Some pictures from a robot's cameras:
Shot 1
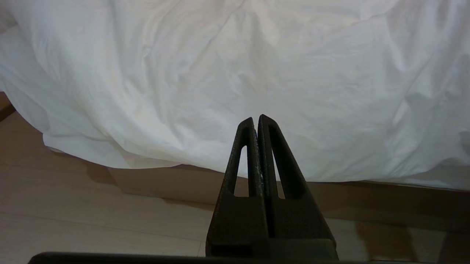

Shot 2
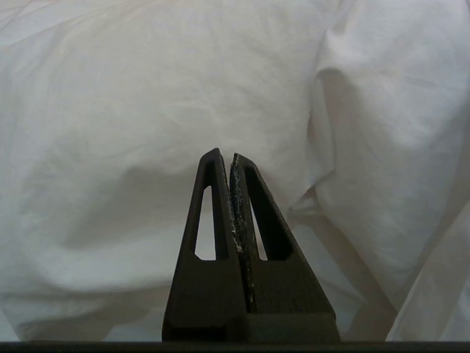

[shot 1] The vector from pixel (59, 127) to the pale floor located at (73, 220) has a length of 0.403 m.
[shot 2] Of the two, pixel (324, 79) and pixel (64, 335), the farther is pixel (64, 335).
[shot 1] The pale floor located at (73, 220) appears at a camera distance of 0.810 m.
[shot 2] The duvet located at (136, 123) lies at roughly 0.160 m from the camera.
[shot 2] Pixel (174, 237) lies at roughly 0.191 m from the camera.
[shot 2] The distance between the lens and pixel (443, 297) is 0.162 m.
